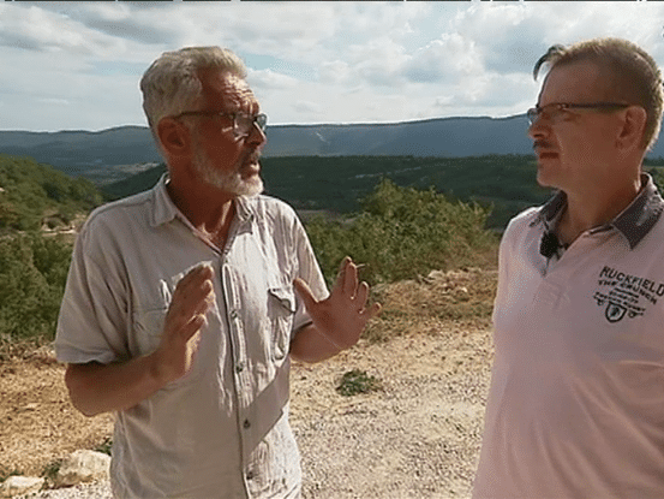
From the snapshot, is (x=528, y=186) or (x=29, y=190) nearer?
(x=29, y=190)

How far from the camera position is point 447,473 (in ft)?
13.4

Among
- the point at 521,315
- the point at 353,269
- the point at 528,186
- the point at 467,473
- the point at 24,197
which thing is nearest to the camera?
the point at 521,315

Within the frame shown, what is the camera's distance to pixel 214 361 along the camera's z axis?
5.53 ft

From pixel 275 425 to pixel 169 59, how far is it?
1.02 meters

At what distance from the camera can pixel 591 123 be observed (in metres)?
1.54

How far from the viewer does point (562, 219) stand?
176cm

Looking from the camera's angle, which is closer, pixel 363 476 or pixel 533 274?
pixel 533 274

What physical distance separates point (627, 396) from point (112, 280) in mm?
1232

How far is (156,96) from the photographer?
1766 millimetres

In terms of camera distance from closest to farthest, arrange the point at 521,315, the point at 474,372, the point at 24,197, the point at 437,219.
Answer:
the point at 521,315, the point at 474,372, the point at 437,219, the point at 24,197

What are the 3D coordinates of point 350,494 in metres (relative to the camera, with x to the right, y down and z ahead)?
(0.11, 1.45, 3.91)

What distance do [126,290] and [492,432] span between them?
101 cm

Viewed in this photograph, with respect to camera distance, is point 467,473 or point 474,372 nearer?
point 467,473

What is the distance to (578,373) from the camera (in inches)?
58.0

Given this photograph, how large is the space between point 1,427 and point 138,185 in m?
40.0

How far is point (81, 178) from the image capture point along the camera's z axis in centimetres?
3363

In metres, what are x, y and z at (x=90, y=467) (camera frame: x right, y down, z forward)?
(-1.52, 1.37, 4.21)

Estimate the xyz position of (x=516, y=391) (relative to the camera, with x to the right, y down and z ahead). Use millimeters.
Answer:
(457, 350, 1614)

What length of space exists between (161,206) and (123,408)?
52 cm

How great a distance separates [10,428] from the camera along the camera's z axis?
16.8ft

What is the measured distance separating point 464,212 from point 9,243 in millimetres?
7898

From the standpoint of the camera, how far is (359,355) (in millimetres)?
6612
